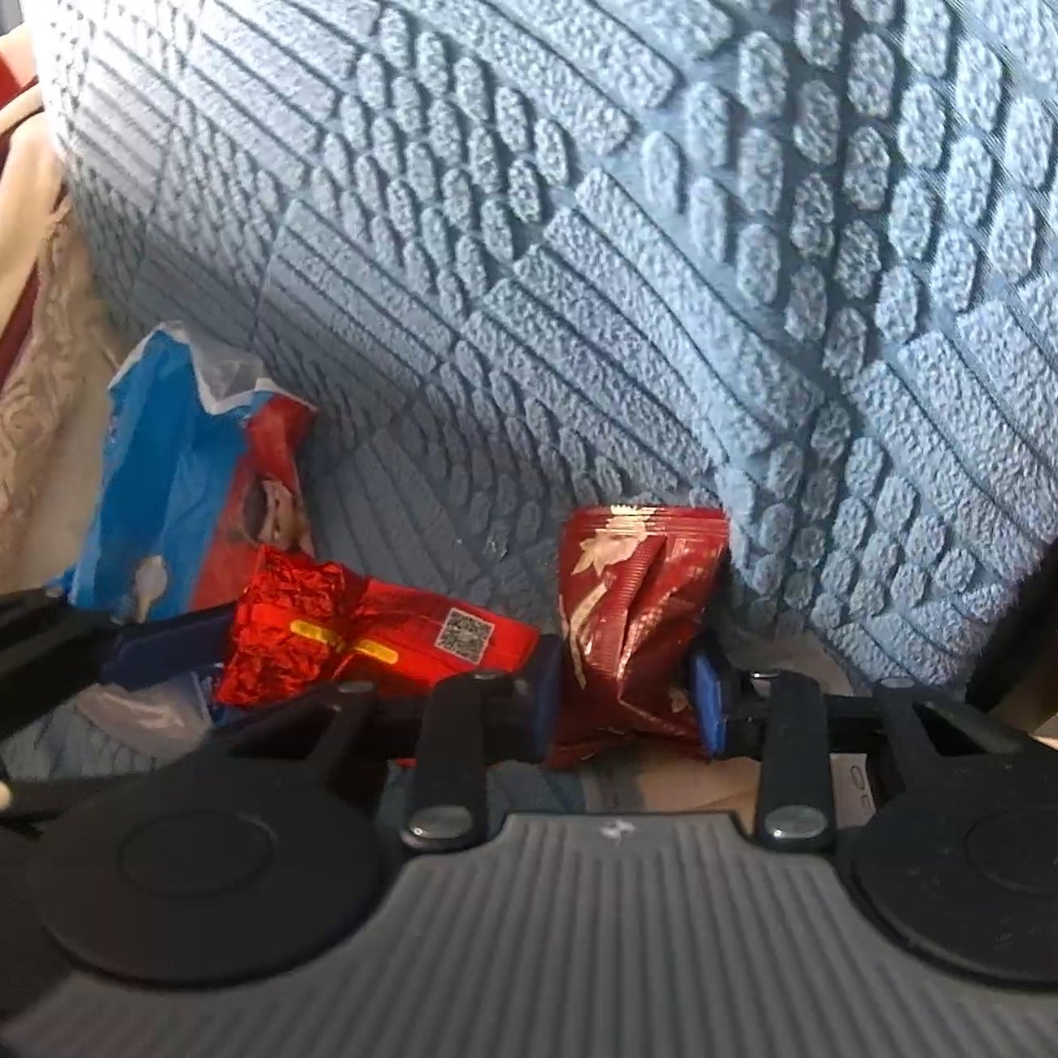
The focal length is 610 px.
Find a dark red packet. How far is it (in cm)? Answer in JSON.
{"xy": [635, 618], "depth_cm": 12.7}
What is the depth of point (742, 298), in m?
0.106
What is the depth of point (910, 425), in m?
0.104
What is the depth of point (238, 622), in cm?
15.5
